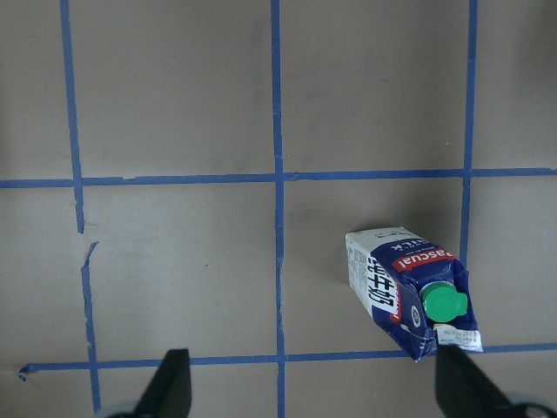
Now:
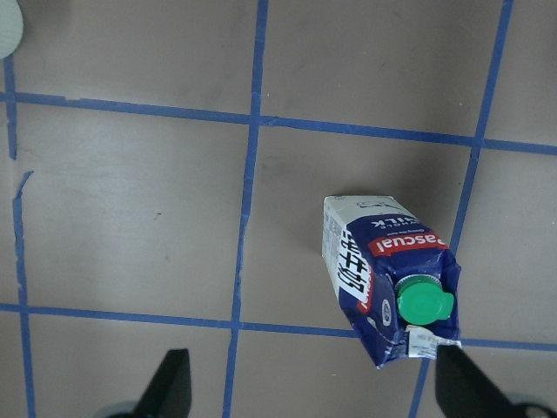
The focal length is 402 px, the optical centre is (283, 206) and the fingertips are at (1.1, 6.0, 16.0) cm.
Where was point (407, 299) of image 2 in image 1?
[430, 302]
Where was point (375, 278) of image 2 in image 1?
[402, 289]
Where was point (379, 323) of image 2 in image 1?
[411, 326]
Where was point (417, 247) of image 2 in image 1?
[431, 261]
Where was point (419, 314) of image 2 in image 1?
[442, 313]
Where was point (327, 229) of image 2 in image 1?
[352, 260]
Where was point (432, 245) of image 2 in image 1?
[443, 257]
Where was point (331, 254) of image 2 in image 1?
[359, 280]
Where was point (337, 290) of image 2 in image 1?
[370, 309]
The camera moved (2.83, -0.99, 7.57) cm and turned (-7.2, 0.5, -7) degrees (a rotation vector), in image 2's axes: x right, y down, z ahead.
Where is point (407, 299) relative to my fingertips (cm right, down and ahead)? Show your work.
In image 1: (430, 302)
Lens distortion: small
Corrected for the turn = (430, 302) rotated by (7.2, -0.5, 7) degrees = (413, 266)
Shift in y = 266 - 299 = -33 px
Pixels from centre = 266 - 206 = 60 px
Depth = (focal length · move down - pixels from centre · move ahead) / shift = (402 · (-0.99) - 60 · 7.57) / (-33) = (-397.98 - 454.2) / (-33) = -852.18 / (-33) = 25.8 cm
Right of the camera = (x - centre x) · depth / focal length = (407 - 283) · 25.8 / 402 = 8.0 cm
Down from the camera = (y - centre y) · depth / focal length = (299 - 206) · 25.8 / 402 = 6.0 cm
From the fingertips = (right, down, depth) - fingertips = (8.0, 6.0, 25.8) - (1.1, 6.0, 16.0) = (6.9, 0.0, 9.8) cm
Would the fingertips close on that exact spot? no
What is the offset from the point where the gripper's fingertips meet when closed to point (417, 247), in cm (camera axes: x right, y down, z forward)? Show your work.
In image 1: (431, 261)
Lens distortion: small
Corrected for the turn = (431, 261) rotated by (7.2, -0.5, 7) degrees = (421, 227)
Shift in y = 227 - 247 = -20 px
Pixels from centre = 227 - 206 = 21 px
Depth = (focal length · move down - pixels from centre · move ahead) / shift = (402 · (-0.99) - 21 · 7.57) / (-20) = (-397.98 - 158.97) / (-20) = -556.95 / (-20) = 27.8 cm
Right of the camera = (x - centre x) · depth / focal length = (417 - 283) · 27.8 / 402 = 9.3 cm
Down from the camera = (y - centre y) · depth / focal length = (247 - 206) · 27.8 / 402 = 2.8 cm
From the fingertips = (right, down, depth) - fingertips = (9.3, 2.8, 27.8) - (1.1, 6.0, 16.0) = (8.2, -3.2, 11.8) cm
Would the fingertips close on that exact spot? no
